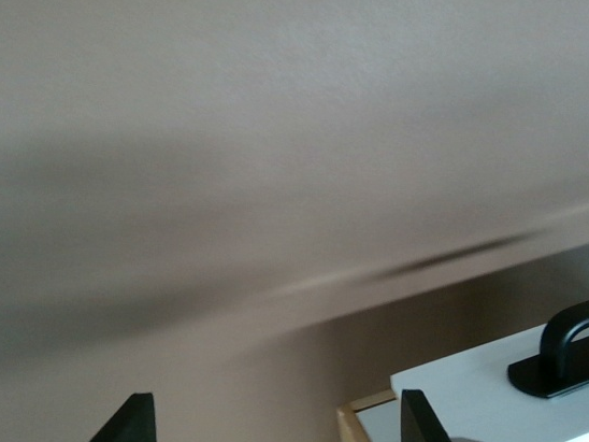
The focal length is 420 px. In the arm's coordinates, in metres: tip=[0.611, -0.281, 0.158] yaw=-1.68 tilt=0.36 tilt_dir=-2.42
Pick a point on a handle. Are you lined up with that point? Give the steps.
Handle: pixel (588, 339)
Where the gripper would land: (234, 257)
Error right in the picture ≈ 0.192 m
Error up in the picture ≈ -0.026 m
Picture right, in the arm's axes = (cos(yaw), sin(yaw)) = (cos(-1.68), sin(-1.68)) = (-0.109, -0.994)
Picture up, in the arm's axes = (-sin(yaw), cos(yaw)) = (0.994, -0.109)
Move = error right × picture right + error up × picture up = 0.192 × (-0.109, -0.994) + (-0.026) × (0.994, -0.109) = (-0.047, -0.188) m
New position = tip + move = (0.611, -0.281) + (-0.047, -0.188) = (0.564, -0.469) m
Length of the move = √((-0.047)² + (-0.188)²) = 0.194 m
Lined up (within 0.02 m)? 0.194 ≥ 0.02, so no
